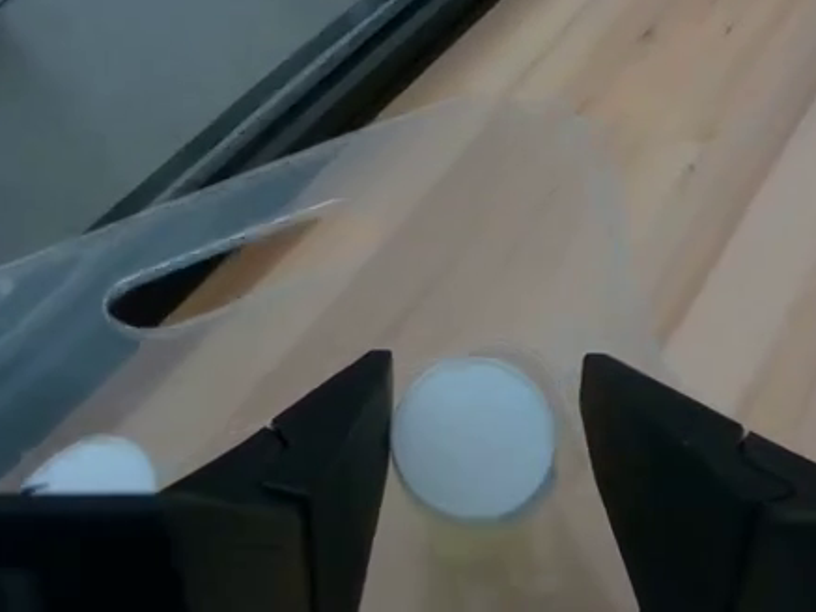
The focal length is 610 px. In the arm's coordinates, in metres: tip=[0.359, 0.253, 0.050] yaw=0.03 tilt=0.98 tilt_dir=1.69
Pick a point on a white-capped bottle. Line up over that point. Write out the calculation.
White-capped bottle: pixel (477, 443)
Where the gripper would land: (499, 387)
Offset right in the picture ≈ -0.003 m
Offset up in the picture ≈ -0.014 m
Picture right, in the arm's axes = (cos(yaw), sin(yaw)) = (cos(0.03), sin(0.03)) = (1.000, 0.030)
Picture up, in the arm's axes = (-sin(yaw), cos(yaw)) = (-0.030, 1.000)
Move = offset right × picture right + offset up × picture up = -0.003 × (1.000, 0.030) + (-0.014) × (-0.030, 1.000) = (-0.003, -0.014) m
Goal = tip + move = (0.359, 0.253) + (-0.003, -0.014) = (0.356, 0.239) m
Length of the move = √((-0.003)² + (-0.014)²) = 0.014 m
Lined up before the move (within 0.02 m)? 0.014 < 0.02, so yes
